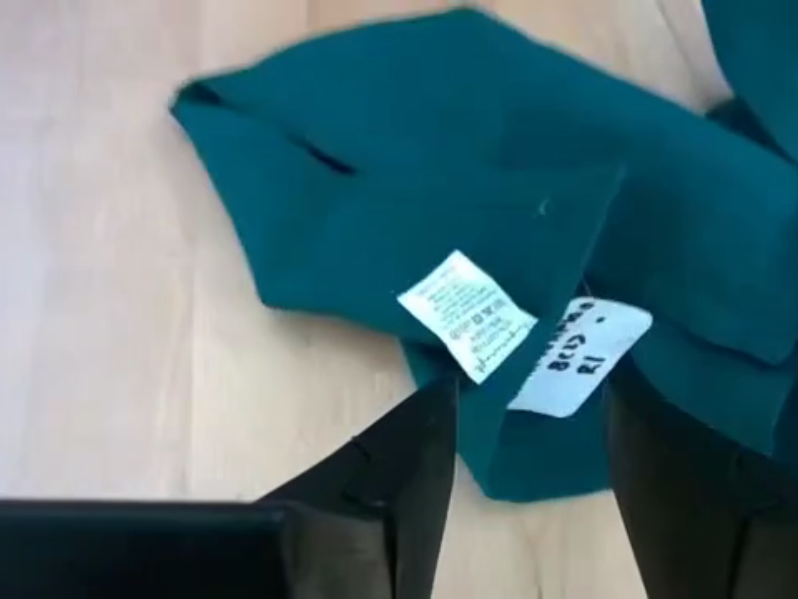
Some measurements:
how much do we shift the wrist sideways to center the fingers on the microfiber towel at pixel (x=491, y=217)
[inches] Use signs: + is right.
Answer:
-0.2
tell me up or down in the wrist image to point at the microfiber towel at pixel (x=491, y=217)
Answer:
up
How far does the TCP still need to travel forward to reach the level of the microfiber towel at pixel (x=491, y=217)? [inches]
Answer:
4.1
